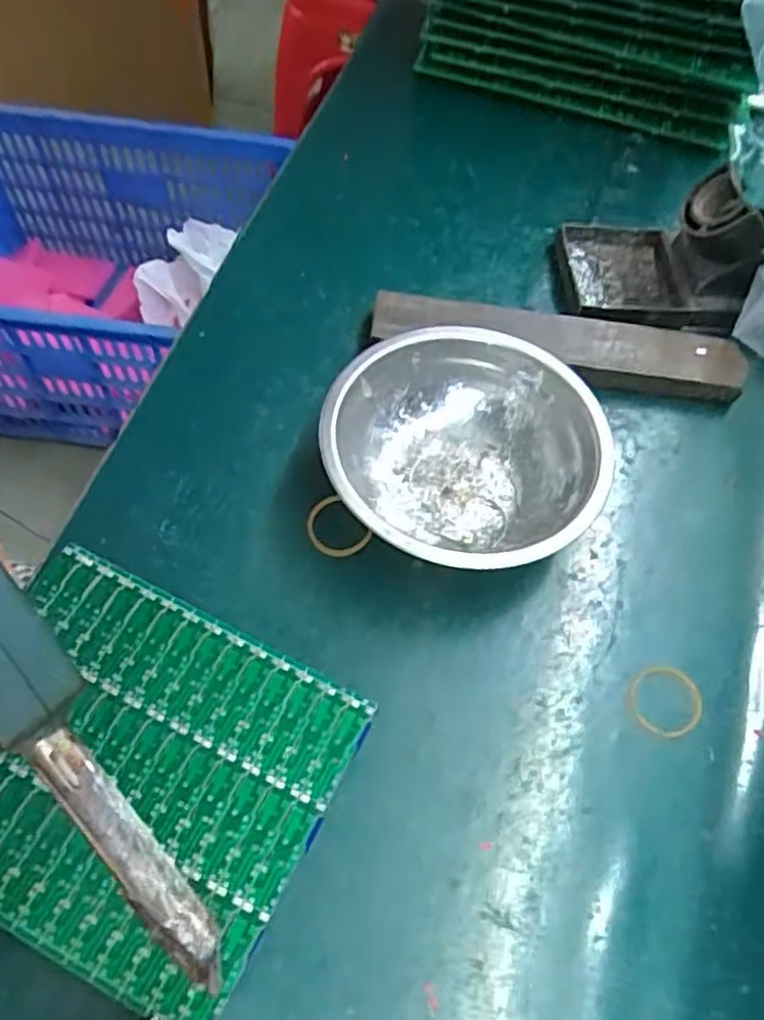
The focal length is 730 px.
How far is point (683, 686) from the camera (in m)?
0.310
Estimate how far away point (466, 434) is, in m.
0.318
